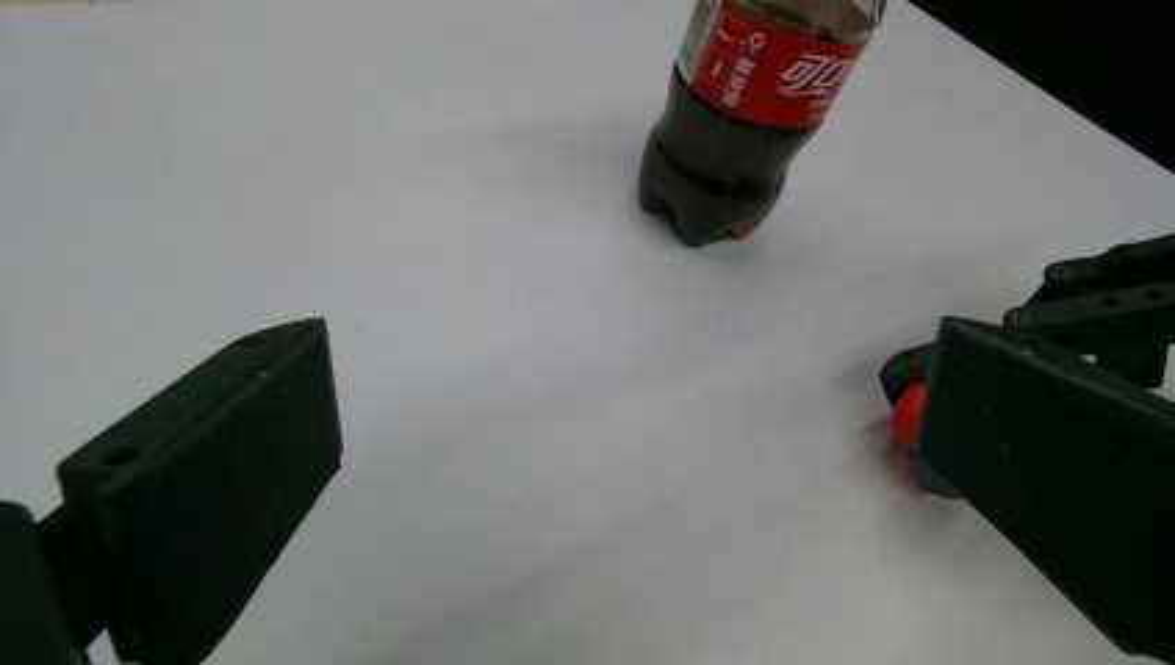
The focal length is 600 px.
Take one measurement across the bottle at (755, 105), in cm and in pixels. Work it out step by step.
Physical size ≈ 5.7 cm
Edge pixels: (677, 61), (809, 136)
Apparent size = √((809 − 677)² + (136 − 61)²) = 152 px
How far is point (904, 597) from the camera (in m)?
0.189
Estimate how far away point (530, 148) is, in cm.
28.7
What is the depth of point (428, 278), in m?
0.225
